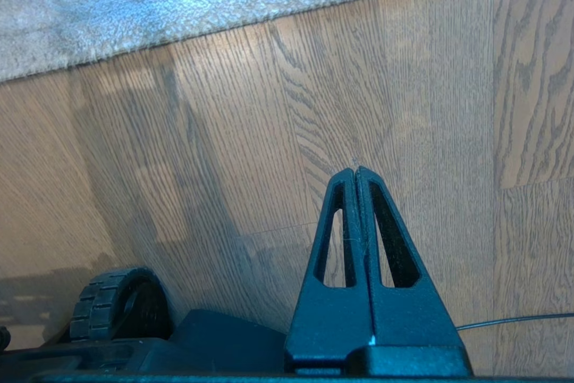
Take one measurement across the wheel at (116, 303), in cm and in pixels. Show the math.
Actual size ≈ 13.1 cm
Edges: (75, 305), (167, 302)
Size in pixels = sqrt((167 - 75)^2 + (305 - 302)^2) = 92 px
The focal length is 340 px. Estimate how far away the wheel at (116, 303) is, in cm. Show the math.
Distance from the camera = focal length * actual size / size in pixels = 340 * 13.1 / 92 = 48.4 cm
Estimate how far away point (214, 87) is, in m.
0.418
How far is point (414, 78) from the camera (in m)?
0.408
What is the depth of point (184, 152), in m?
0.454
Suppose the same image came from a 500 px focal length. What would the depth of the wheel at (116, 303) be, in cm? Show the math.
Distance from the camera = focal length * actual size / size in pixels = 500 * 13.1 / 92 = 71.2 cm
